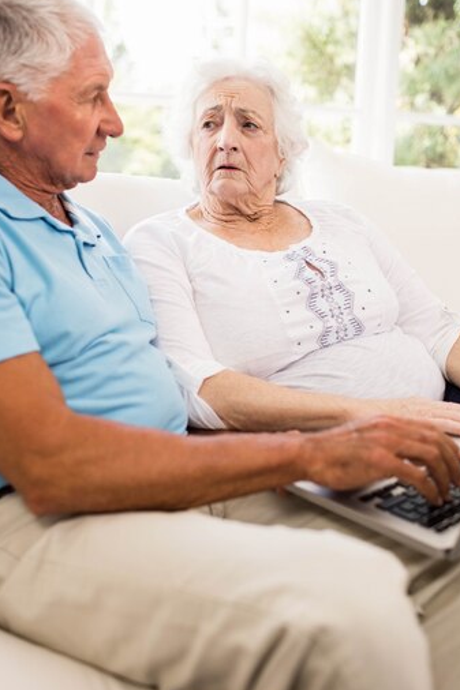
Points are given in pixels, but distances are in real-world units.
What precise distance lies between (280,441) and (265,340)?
0.50 meters

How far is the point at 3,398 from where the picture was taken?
89 cm

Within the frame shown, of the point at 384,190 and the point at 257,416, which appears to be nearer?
the point at 257,416

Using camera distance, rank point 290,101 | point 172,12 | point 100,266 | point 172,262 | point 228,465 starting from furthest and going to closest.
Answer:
point 172,12
point 290,101
point 172,262
point 100,266
point 228,465

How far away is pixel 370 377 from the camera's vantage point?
1.49 metres

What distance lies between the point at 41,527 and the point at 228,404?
17.1 inches

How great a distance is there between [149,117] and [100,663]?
267 cm

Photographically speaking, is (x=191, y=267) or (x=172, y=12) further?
(x=172, y=12)

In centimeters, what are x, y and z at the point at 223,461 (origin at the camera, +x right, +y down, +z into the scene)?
(-1, 14, 94)

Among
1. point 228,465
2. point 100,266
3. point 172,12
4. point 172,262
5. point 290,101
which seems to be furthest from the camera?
point 172,12

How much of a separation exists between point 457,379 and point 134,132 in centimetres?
209

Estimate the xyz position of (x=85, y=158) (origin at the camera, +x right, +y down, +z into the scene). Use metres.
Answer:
(-0.22, -0.28, 1.19)

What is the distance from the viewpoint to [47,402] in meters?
0.90

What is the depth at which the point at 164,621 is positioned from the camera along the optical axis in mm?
811

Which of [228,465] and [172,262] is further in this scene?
[172,262]

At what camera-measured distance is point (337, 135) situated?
3.41 m

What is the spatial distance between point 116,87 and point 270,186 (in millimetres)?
1206

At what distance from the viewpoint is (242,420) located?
1.33m

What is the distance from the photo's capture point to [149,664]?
2.71 ft

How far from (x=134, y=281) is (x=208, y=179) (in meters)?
0.42

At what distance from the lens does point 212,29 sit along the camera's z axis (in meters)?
2.91

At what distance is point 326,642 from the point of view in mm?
726

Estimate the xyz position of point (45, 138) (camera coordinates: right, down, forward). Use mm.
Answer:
(-266, -299, 1131)
